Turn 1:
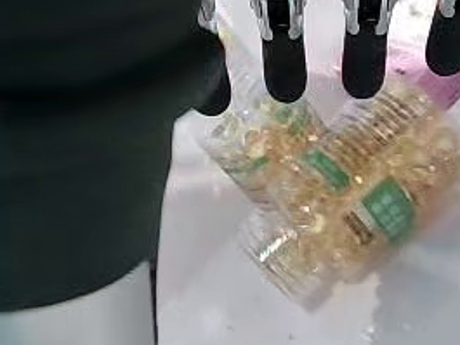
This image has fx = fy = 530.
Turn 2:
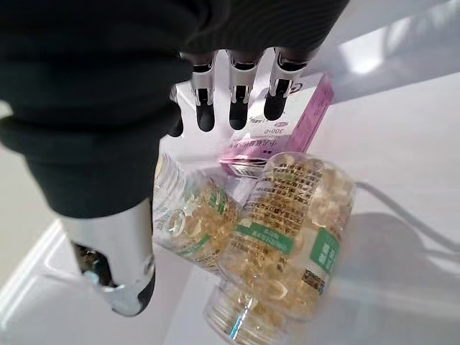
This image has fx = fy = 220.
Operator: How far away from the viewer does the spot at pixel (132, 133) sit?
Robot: 5.5 centimeters
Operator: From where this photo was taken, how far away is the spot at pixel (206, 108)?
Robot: 14.7 centimeters
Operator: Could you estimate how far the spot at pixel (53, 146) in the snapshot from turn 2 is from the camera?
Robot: 4.9 centimeters
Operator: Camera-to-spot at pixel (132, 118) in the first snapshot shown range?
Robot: 5.9 centimeters
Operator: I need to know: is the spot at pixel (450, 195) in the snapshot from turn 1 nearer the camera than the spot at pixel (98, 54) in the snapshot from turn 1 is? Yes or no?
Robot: no
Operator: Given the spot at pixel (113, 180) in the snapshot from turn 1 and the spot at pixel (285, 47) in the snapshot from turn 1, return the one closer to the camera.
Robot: the spot at pixel (113, 180) in the snapshot from turn 1
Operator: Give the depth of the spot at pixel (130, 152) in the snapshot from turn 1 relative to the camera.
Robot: 6.2 centimeters
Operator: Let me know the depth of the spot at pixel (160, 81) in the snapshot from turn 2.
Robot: 5.4 centimeters
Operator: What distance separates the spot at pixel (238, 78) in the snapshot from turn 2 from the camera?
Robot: 12.5 centimeters
